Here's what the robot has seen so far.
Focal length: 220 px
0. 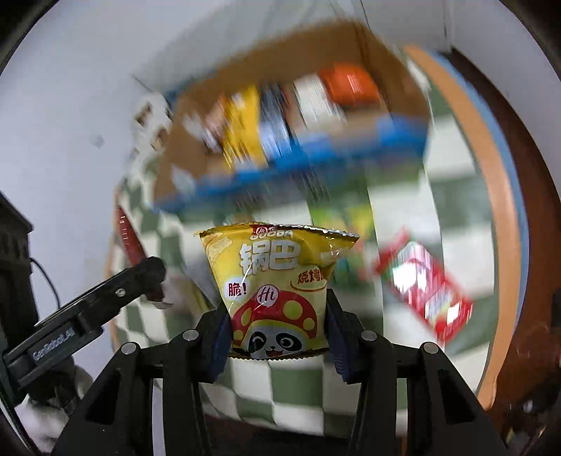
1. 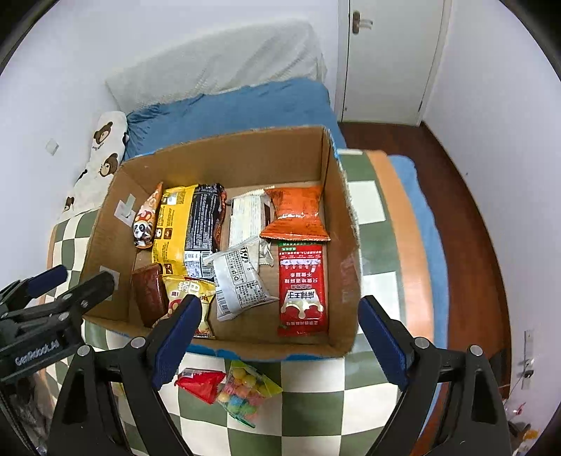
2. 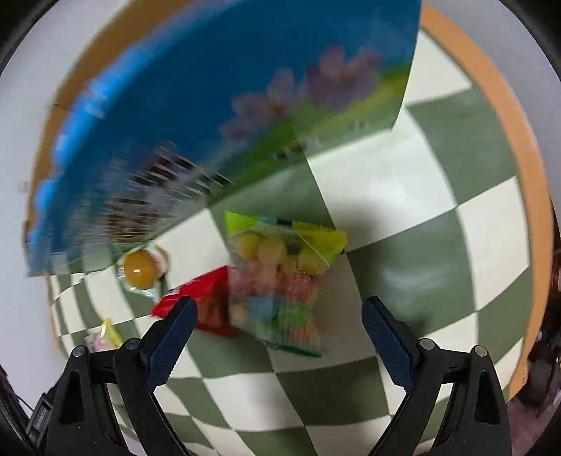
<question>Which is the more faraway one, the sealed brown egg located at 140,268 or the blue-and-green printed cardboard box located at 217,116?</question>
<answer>sealed brown egg</answer>
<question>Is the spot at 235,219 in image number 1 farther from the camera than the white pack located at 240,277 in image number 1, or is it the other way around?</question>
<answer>spot at 235,219 in image number 1</answer>
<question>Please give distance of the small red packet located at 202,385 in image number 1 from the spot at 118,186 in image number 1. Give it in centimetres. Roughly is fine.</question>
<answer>33</answer>
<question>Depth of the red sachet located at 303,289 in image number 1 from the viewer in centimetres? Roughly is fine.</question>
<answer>24</answer>
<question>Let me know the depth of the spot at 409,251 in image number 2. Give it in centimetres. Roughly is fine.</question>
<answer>11</answer>
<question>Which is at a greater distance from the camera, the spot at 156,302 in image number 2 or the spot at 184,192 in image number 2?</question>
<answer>spot at 156,302 in image number 2</answer>
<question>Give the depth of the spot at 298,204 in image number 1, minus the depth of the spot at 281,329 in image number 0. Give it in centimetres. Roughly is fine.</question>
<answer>16</answer>
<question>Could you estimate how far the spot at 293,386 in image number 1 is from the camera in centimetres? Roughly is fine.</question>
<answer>22</answer>
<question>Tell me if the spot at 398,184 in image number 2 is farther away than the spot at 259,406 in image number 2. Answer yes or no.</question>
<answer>No.</answer>
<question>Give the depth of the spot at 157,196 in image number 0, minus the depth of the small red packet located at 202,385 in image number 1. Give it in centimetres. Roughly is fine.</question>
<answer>8</answer>
